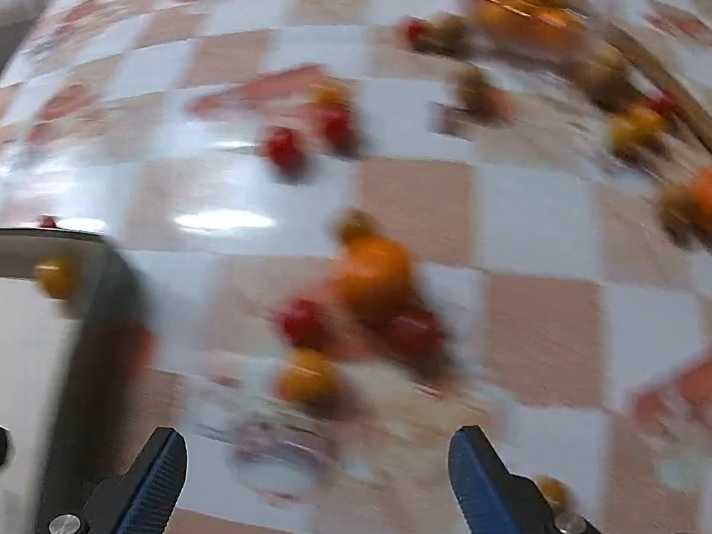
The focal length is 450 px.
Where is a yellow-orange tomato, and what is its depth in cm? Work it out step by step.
Location: (373, 273)
Edges: (346, 303), (403, 246)
Apparent size = √((403 − 346)² + (303 − 246)²) = 81 px
Real size ≈ 3.3 cm
Distance from the camera = focal length × real size / apparent size = 450 × 3.3 / 81 = 18.3 cm
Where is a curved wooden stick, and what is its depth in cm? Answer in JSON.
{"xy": [664, 79], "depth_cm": 21.3}
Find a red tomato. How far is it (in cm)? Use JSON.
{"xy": [284, 149], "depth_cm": 22.4}
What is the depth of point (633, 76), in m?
0.228
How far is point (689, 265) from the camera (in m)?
0.184
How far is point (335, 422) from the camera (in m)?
0.191
